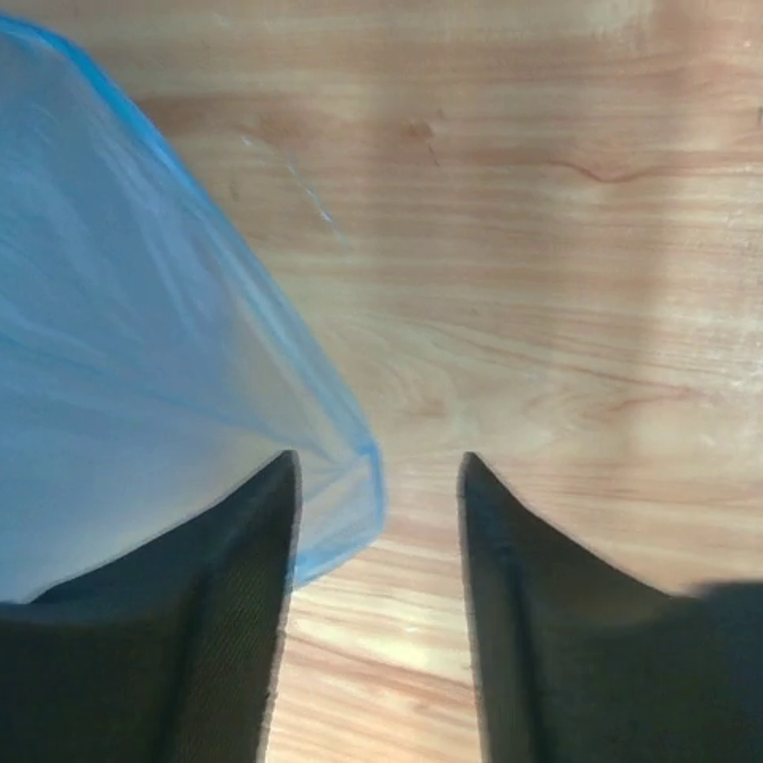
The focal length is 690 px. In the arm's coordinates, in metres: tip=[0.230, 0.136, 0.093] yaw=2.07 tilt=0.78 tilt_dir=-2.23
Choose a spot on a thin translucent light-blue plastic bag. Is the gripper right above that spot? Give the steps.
Thin translucent light-blue plastic bag: pixel (34, 364)
Where the gripper would land: (482, 398)
Gap right in the picture ≈ -0.165 m
Gap up in the picture ≈ 0.007 m
Picture right, in the arm's axes = (cos(yaw), sin(yaw)) = (cos(2.07), sin(2.07)) = (-0.479, 0.878)
Picture up, in the arm's axes = (-sin(yaw), cos(yaw)) = (-0.878, -0.479)
Move = gap right * picture right + gap up * picture up = -0.165 * (-0.479, 0.878) + 0.007 * (-0.878, -0.479) = (0.073, -0.148) m
Target = tip + move = (0.230, 0.136) + (0.073, -0.148) = (0.303, -0.012) m
Distance to move = sqrt(0.073^2 + (-0.148)^2) = 0.165 m
Lined up (within 0.02 m)? 0.165 >= 0.02, so no
